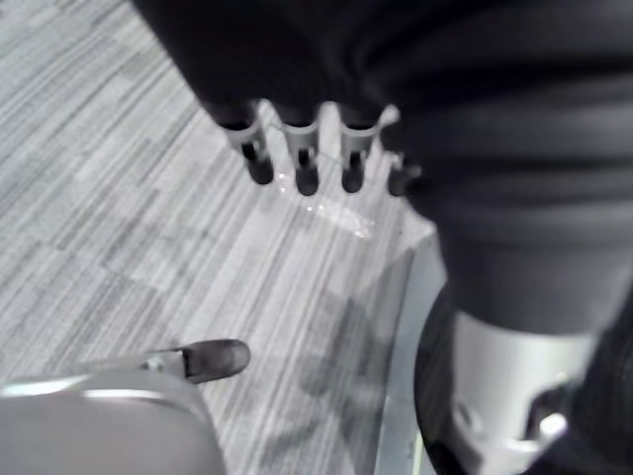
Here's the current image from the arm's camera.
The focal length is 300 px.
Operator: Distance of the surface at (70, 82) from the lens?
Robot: 23.3 inches
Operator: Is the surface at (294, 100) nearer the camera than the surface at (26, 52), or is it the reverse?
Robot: the surface at (294, 100)
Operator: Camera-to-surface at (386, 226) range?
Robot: 30.6 inches
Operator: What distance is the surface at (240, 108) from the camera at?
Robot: 3.9 inches
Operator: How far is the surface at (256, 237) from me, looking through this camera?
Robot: 24.9 inches
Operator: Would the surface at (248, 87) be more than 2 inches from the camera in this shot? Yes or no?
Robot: yes
